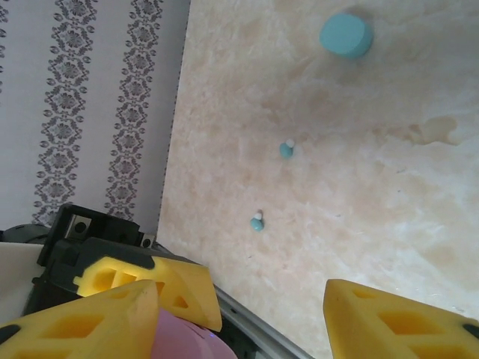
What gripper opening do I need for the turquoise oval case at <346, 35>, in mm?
59 millimetres
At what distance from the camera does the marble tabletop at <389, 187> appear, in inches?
11.8 inches
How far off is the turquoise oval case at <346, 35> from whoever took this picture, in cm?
32.1 centimetres
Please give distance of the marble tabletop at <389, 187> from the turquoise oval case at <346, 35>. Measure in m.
0.172 metres
